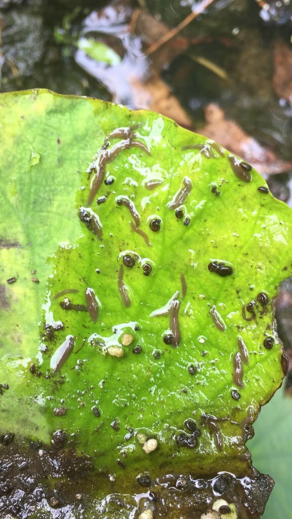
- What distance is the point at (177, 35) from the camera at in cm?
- 33.8 centimeters
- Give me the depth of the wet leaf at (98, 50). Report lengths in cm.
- 34.2 centimeters
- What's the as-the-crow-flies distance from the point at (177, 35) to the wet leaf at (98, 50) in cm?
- 5.6 centimeters
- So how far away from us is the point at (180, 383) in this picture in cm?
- 24.0 centimeters
